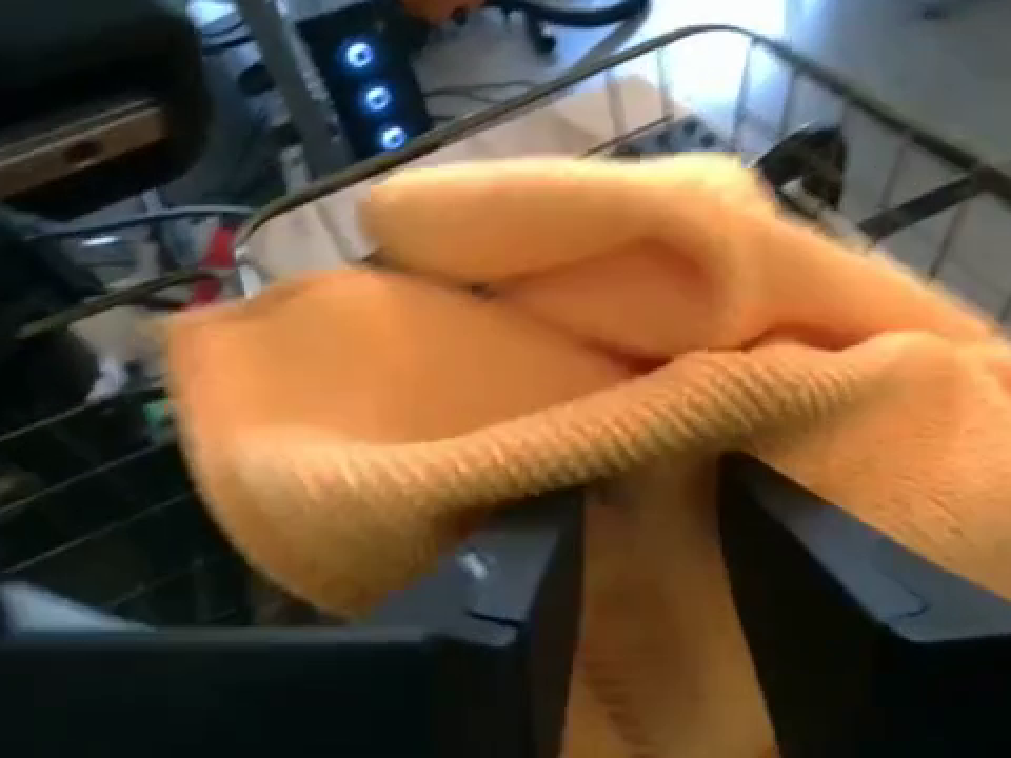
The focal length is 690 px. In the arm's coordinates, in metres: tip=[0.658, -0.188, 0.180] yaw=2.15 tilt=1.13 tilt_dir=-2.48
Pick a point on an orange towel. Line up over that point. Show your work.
Orange towel: pixel (618, 329)
Spot straight below the gripper: (671, 496)
Offset right in the picture: about -0.006 m
Offset up in the picture: about 0.024 m
Picture right, in the arm's axes = (cos(yaw), sin(yaw)) = (cos(2.15), sin(2.15)) = (-0.547, 0.837)
Picture up, in the arm's axes = (-sin(yaw), cos(yaw)) = (-0.837, -0.547)
Move = offset right * picture right + offset up * picture up = -0.006 * (-0.547, 0.837) + 0.024 * (-0.837, -0.547) = (-0.017, -0.018) m
Goal = tip + move = (0.658, -0.188) + (-0.017, -0.018) = (0.641, -0.206) m
Length of the move = sqrt((-0.017)^2 + (-0.018)^2) = 0.025 m
Already lined up (within 0.02 m)? 0.025 >= 0.02, so no
